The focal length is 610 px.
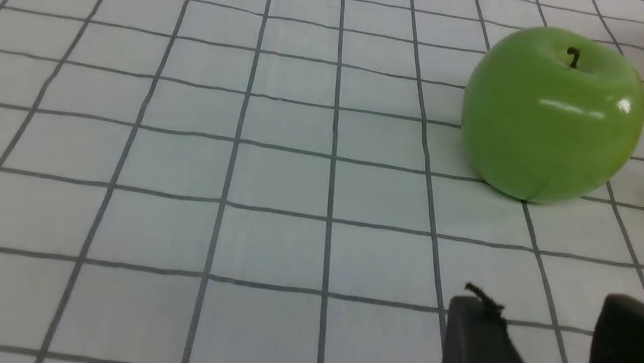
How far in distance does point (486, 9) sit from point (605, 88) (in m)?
0.197

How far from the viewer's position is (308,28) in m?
0.382

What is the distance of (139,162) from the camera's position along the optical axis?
278 millimetres

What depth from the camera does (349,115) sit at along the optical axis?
12.95 inches

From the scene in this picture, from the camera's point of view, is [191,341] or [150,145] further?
[150,145]

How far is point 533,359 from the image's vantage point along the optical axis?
0.784 feet

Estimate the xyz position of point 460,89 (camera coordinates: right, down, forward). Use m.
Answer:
(0.081, -0.054, 0.364)

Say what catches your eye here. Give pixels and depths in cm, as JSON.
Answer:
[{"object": "green apple", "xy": [553, 114], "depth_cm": 26.2}]

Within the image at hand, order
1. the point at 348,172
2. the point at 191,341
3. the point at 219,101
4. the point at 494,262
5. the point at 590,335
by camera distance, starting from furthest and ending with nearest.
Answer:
the point at 219,101 → the point at 348,172 → the point at 494,262 → the point at 191,341 → the point at 590,335

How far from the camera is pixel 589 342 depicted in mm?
114

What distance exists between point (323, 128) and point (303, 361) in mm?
133

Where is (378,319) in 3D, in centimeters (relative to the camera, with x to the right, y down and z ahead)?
(2.2, 5.4, 24.0)

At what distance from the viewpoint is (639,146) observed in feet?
1.157

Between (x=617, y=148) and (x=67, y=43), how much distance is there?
280 mm

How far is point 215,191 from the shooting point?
0.273 metres

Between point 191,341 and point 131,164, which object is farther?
point 131,164

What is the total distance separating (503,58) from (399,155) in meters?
0.068

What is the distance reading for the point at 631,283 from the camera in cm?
27.6
